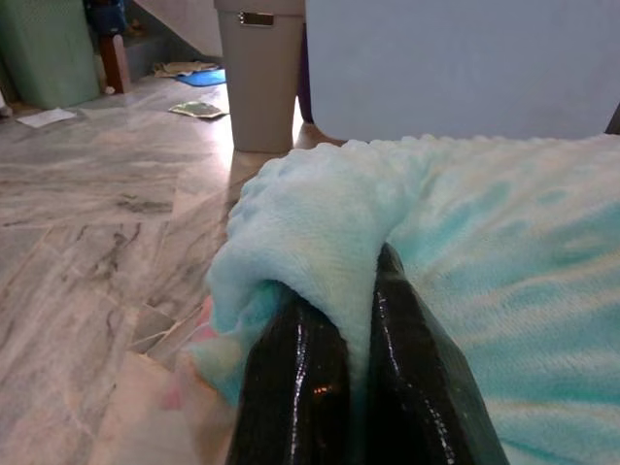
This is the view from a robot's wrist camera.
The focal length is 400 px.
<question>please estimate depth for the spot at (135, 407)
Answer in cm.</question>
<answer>~71.2 centimeters</answer>
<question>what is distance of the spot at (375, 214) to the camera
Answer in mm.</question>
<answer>~90 millimeters</answer>
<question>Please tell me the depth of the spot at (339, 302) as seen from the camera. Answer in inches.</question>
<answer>~2.6 inches</answer>
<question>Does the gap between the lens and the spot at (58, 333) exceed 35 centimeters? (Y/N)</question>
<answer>Y</answer>
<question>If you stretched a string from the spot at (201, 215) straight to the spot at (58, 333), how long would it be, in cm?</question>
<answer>~50.9 centimeters</answer>
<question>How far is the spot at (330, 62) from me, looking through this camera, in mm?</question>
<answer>~450 millimeters</answer>
